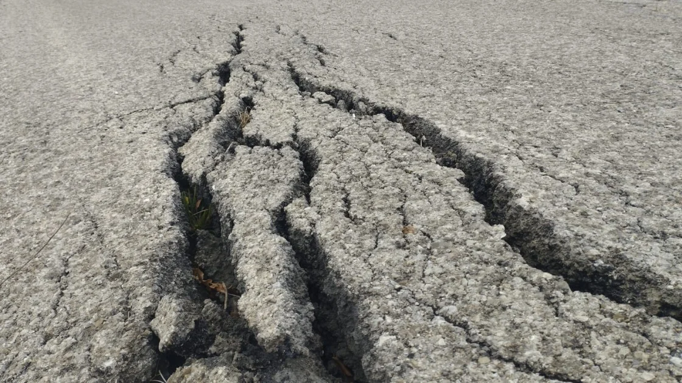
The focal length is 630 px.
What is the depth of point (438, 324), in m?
0.50
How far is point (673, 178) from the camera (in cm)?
62.2
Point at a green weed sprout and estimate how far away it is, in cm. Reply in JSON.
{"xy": [196, 210], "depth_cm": 68.7}
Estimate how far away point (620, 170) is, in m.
0.64
